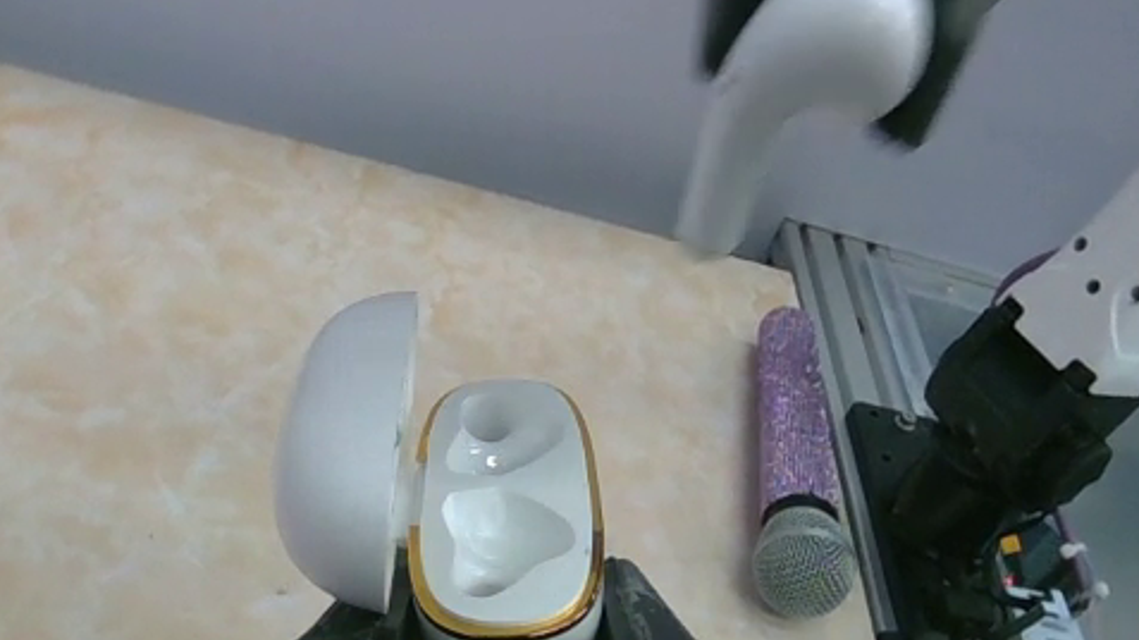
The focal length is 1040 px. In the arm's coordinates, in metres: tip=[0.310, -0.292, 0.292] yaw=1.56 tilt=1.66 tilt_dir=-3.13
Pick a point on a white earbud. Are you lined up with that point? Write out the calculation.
White earbud: pixel (834, 39)
Spot straight below the gripper: (503, 585)
Gap right in the picture ≈ 0.010 m
Gap up in the picture ≈ -0.007 m, ignoring height (the point only appears above the landing spot because of the viewpoint)
Picture right, in the arm's axes = (cos(yaw), sin(yaw)) = (cos(1.56), sin(1.56)) = (0.011, 1.000)
Picture up, in the arm's axes = (-sin(yaw), cos(yaw)) = (-1.000, 0.011)
Move = gap right * picture right + gap up * picture up = 0.010 * (0.011, 1.000) + (-0.007) * (-1.000, 0.011) = (0.007, 0.010) m
Goal = tip + move = (0.310, -0.292) + (0.007, 0.010) = (0.317, -0.282) m
Length of the move = sqrt(0.007^2 + 0.010^2) = 0.012 m
Lined up (within 0.02 m)? 0.012 < 0.02, so yes
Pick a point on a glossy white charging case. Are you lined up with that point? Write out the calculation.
Glossy white charging case: pixel (483, 505)
Spot straight below the gripper: (503, 585)
Gap right in the picture ≈ -0.009 m
Gap up in the picture ≈ -0.011 m, ignoring height (the point only appears above the landing spot because of the viewpoint)
Picture right, in the arm's axes = (cos(yaw), sin(yaw)) = (cos(1.56), sin(1.56)) = (0.011, 1.000)
Picture up, in the arm's axes = (-sin(yaw), cos(yaw)) = (-1.000, 0.011)
Move = gap right * picture right + gap up * picture up = -0.009 * (0.011, 1.000) + (-0.011) * (-1.000, 0.011) = (0.011, -0.009) m
Goal = tip + move = (0.310, -0.292) + (0.011, -0.009) = (0.321, -0.301) m
Length of the move = sqrt(0.011^2 + (-0.009)^2) = 0.014 m
Lined up (within 0.02 m)? 0.014 < 0.02, so yes
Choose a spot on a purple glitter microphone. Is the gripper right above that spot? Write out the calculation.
Purple glitter microphone: pixel (801, 548)
Spot straight below the gripper: (503, 585)
Gap right in the picture ≈ 0.198 m
Gap up in the picture ≈ 0.240 m
Picture right, in the arm's axes = (cos(yaw), sin(yaw)) = (cos(1.56), sin(1.56)) = (0.011, 1.000)
Picture up, in the arm's axes = (-sin(yaw), cos(yaw)) = (-1.000, 0.011)
Move = gap right * picture right + gap up * picture up = 0.198 * (0.011, 1.000) + 0.240 * (-1.000, 0.011) = (-0.238, 0.201) m
Goal = tip + move = (0.310, -0.292) + (-0.238, 0.201) = (0.072, -0.091) m
Length of the move = sqrt((-0.238)^2 + 0.201^2) = 0.312 m
Lined up (within 0.02 m)? 0.312 >= 0.02, so no
